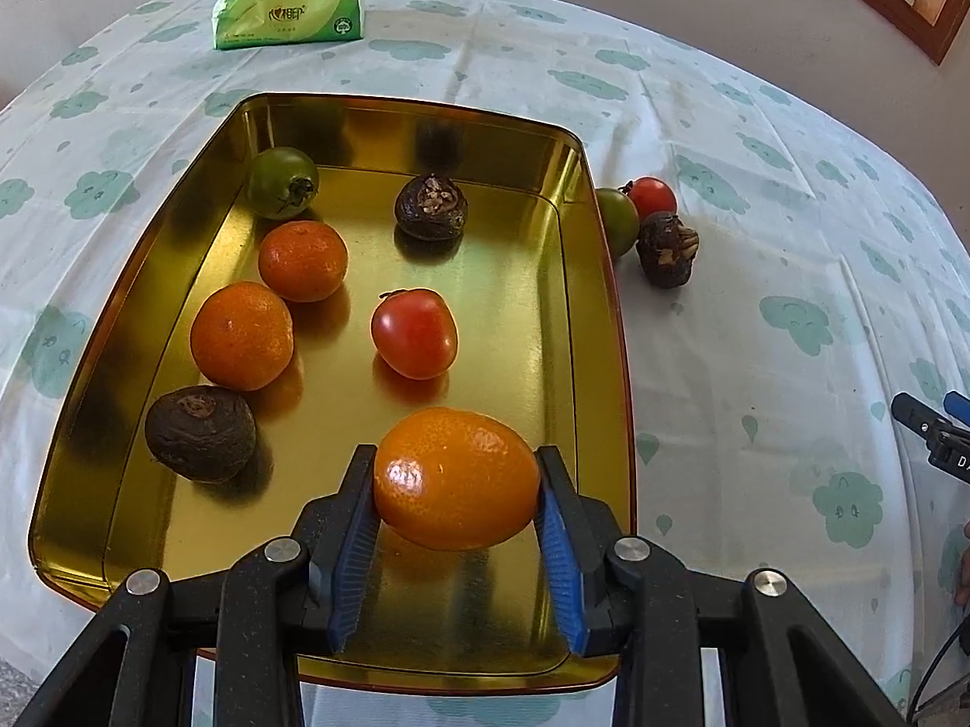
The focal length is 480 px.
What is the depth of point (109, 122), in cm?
26.4
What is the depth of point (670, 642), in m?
0.053
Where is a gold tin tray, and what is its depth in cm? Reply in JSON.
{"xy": [528, 288], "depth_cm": 22.5}
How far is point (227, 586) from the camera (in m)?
0.064
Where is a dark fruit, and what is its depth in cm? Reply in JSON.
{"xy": [199, 431], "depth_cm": 13.4}
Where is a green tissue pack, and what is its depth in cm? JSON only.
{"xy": [299, 1], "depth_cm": 31.5}
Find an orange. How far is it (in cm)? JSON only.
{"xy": [454, 476], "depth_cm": 9.8}
